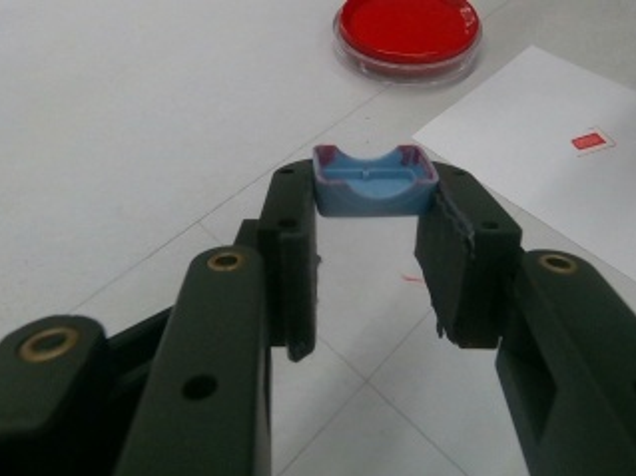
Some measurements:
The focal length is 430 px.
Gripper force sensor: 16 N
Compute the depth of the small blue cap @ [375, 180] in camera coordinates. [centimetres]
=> About 8.2 centimeters.
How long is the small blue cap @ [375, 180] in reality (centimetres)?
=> About 2.3 centimeters.
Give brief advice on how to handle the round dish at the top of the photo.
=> Keep it level to avoid spills.
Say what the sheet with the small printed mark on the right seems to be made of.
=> It seems to be made of white paper.
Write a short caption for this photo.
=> Robot gripper at work over a table
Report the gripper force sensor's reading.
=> The gripper force sensor reads 16 N.
